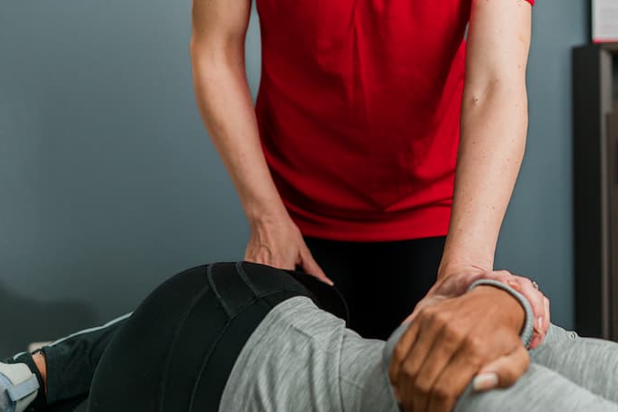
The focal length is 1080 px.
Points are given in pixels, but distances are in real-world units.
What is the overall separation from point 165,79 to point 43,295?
58 centimetres

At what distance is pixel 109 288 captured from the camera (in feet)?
8.86

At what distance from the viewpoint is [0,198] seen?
2641 millimetres

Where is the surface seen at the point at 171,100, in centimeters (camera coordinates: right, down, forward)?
(-33, -26, 269)

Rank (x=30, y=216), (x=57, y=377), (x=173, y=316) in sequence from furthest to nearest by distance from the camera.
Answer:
(x=30, y=216) > (x=57, y=377) > (x=173, y=316)

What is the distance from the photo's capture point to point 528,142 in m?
2.91

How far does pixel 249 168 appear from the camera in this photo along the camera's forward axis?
160cm

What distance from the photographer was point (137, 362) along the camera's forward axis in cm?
125

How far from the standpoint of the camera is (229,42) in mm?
1639

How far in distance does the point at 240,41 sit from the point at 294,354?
2.01 ft

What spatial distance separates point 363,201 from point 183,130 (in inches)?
42.1

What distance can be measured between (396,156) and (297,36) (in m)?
0.24

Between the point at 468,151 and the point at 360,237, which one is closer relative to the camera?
the point at 468,151

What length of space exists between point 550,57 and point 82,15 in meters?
1.21

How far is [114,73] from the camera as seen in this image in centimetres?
265

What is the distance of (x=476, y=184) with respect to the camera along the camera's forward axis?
1.39 meters

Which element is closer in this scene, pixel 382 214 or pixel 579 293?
pixel 382 214

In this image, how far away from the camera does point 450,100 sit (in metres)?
1.70

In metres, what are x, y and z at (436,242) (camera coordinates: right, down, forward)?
(0.21, 0.06, 1.74)

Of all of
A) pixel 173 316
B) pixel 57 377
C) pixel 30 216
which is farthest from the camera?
pixel 30 216

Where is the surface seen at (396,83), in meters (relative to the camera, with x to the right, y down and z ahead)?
(0.13, -0.19, 1.64)

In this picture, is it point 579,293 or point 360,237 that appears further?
point 579,293

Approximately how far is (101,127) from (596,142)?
1.22 metres
